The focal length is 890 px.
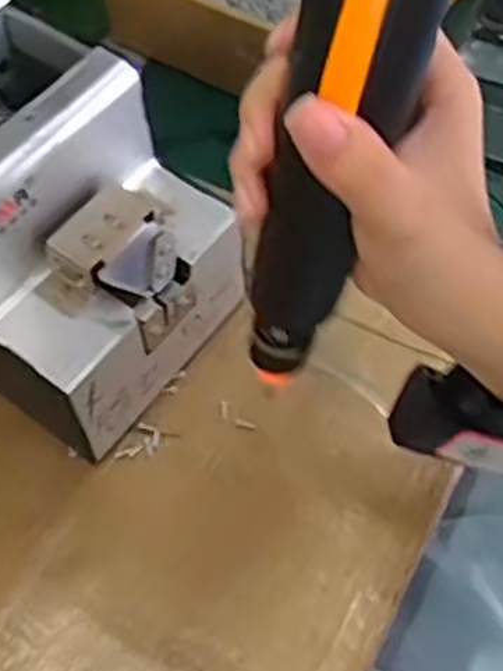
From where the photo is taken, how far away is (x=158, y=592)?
420 millimetres

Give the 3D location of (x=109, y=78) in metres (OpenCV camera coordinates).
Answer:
(-0.064, -0.115, 0.389)

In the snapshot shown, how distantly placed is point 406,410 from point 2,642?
0.207 meters

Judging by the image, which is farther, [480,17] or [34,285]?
[480,17]

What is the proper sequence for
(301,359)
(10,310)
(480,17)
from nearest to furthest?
(301,359)
(10,310)
(480,17)

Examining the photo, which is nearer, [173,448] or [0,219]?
[0,219]

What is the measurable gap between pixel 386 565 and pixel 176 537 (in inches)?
3.90

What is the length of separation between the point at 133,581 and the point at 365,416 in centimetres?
13.8

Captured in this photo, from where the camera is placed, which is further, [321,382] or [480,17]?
[480,17]

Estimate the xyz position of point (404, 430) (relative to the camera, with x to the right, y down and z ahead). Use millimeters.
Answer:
(65, 40, 384)

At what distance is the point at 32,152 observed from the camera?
0.374 metres

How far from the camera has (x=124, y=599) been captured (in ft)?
1.375

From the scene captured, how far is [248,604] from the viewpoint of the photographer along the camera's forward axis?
41.7 centimetres

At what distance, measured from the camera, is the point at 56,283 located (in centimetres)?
41.1

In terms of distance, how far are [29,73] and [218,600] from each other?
0.277 m

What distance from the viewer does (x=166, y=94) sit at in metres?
0.599

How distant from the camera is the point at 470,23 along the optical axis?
0.589 m

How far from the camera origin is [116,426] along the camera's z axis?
44.1cm

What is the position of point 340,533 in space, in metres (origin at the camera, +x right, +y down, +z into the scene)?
(0.042, 0.092, 0.430)

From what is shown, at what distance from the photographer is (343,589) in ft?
1.373

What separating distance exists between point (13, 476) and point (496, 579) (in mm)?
286

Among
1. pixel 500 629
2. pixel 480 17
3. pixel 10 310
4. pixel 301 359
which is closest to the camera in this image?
pixel 301 359

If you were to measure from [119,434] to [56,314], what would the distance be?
0.244 feet
